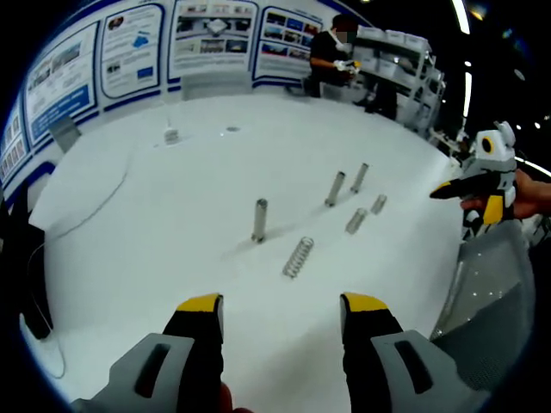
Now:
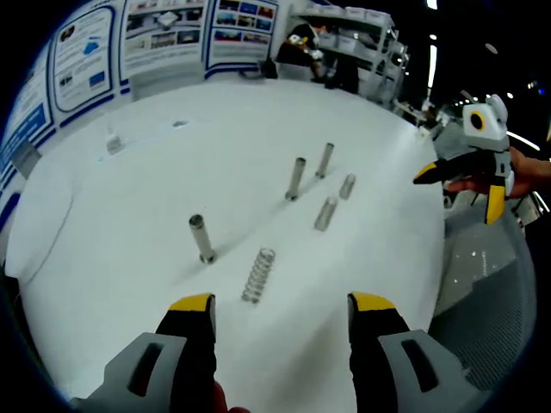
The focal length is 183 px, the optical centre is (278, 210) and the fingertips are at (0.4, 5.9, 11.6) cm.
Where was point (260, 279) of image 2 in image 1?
[299, 261]
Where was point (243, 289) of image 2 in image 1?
[284, 266]
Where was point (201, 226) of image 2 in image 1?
[264, 208]
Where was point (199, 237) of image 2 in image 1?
[259, 217]
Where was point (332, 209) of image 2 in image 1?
[361, 218]
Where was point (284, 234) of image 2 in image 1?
[321, 232]
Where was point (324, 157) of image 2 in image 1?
[359, 175]
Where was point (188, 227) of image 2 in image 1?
[252, 207]
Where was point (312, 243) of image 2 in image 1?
[342, 244]
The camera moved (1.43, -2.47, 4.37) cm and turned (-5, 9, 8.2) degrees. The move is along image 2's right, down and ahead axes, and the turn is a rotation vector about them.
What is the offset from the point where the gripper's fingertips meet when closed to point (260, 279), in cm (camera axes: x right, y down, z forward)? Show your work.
In image 1: (299, 261)
Lens distortion: small
Corrected for the turn = (299, 261) rotated by (5, -9, -8.2) degrees = (276, 242)
Disparity in y = 242 − 279 = -37 px
Pixels from centre = 242 − 210 = 32 px
Depth = (focal length × move down − pixels from centre × move ahead) / disparity = (183 × (-2.47) − 32 × 4.37) / (-37) = (-452.01 − 139.84) / (-37) = -591.85 / (-37) = 16.0 cm
Right of the camera ≈ -1.7 cm
Down from the camera ≈ 6.4 cm
From the fingertips = (right, down, depth) − fingertips = (-1.7, 6.4, 16.0) − (0.4, 5.9, 11.6) = (-2.1, 0.5, 4.4) cm
Between the fingers? no
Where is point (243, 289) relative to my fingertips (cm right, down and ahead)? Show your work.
In image 1: (284, 266)
Lens distortion: too large to triangulate
Depth ≈ 15.0 cm
Right of the camera ≈ -3.2 cm
Down from the camera ≈ 7.0 cm
From the fingertips = (right, down, depth) − fingertips = (-3.2, 7.0, 15.0) − (0.4, 5.9, 11.6) = (-3.6, 1.1, 3.4) cm
Between the fingers? no
